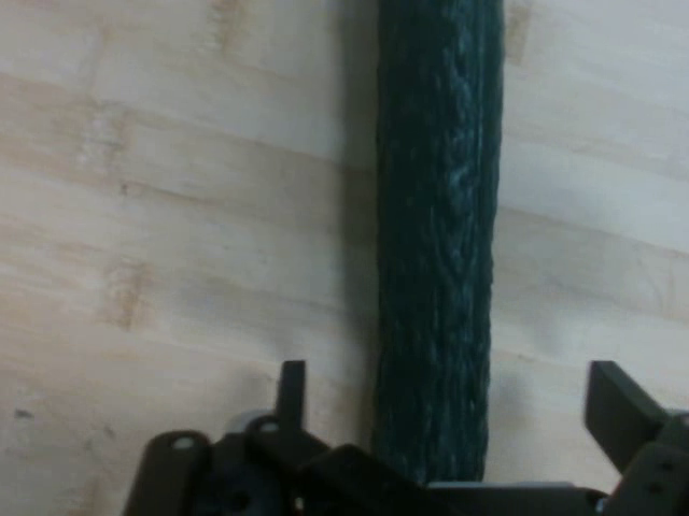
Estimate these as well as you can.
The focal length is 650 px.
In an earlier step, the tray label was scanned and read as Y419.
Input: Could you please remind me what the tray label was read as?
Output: The tray label was read as Y419.
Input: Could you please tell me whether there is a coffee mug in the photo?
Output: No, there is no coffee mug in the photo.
Input: What distance separates the dark green cucumber seen at <438, 248> from the camera, in millimeters? Tell me briefly.
Output: 189 mm.
Input: If you measured straight from the dark green cucumber seen at <438, 248> to the point at <201, 348> with a ruler, what would you get, in millimeters? Tell me briefly.
Output: Somewhere around 86 mm.
Input: i need the depth for the point at <385, 173>
Report lengths in millimeters. Tell me briefly.
Output: Depth: 197 mm.
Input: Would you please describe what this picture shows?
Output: A long, dark green, wrinkled object that looks like a cucumber lies on a light wooden surface, with black gripper fingers at the bottom edge.
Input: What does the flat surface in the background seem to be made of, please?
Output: Light-coloured wood
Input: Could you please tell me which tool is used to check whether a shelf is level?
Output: A spirit level
